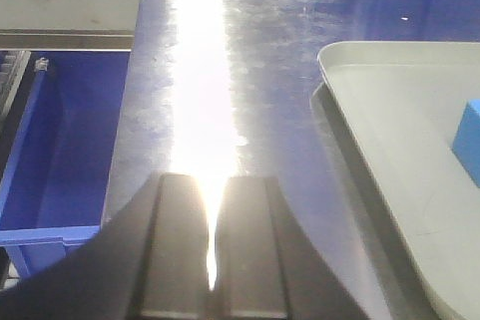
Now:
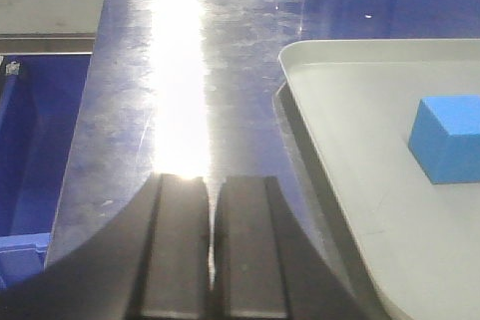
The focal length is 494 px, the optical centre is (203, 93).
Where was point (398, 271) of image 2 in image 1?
[446, 273]
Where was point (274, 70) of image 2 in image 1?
[312, 70]
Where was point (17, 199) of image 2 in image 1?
[43, 193]
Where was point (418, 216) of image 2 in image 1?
[465, 219]
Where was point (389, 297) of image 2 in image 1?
[442, 297]
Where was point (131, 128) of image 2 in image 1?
[172, 124]
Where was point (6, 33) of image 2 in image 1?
[42, 29]
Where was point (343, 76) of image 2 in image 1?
[383, 77]
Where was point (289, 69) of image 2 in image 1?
[329, 69]
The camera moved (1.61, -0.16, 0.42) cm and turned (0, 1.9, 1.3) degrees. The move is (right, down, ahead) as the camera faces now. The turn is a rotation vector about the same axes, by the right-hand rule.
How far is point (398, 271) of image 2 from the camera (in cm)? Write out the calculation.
Same point in image 1: (446, 273)
Lens distortion: small
Corrected for the turn = (446, 273) rotated by (0, -1.9, -1.3) degrees = (430, 265)
Parallax in x = 430 - 398 = 32 px
Pixels from centre = 430 - 203 = 227 px
Depth = (focal length × move right - pixels from centre × move ahead) / parallax = (494 × 1.61 - 227 × 0.42) / 32 = (795.34 - 95.34) / 32 = 700 / 32 = 21.9 cm
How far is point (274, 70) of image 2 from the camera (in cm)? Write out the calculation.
Same point in image 1: (312, 70)
Lens distortion: small
Corrected for the turn = (312, 70) rotated by (0, -1.9, -1.3) degrees = (294, 68)
Parallax in x = 294 - 274 = 20 px
Pixels from centre = 294 - 203 = 91 px
Depth = (focal length × move right - pixels from centre × move ahead) / parallax = (494 × 1.61 - 91 × 0.42) / 20 = (795.34 - 38.22) / 20 = 757.12 / 20 = 37.9 cm
